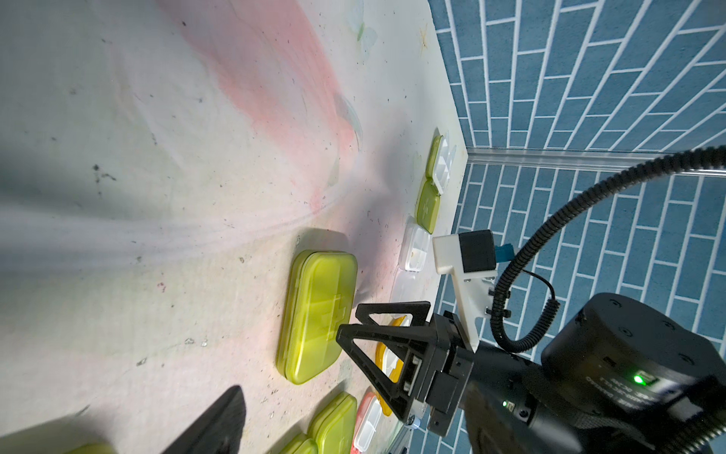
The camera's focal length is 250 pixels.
Seen from the wrist camera, the green lid seen at column 321, row 290 is offset from the fingertips by 2.6 centimetres to the left.
In the pointing direction, the distance still to close between the jaws and the green lid seen at column 321, row 290 is 10.0 centimetres.
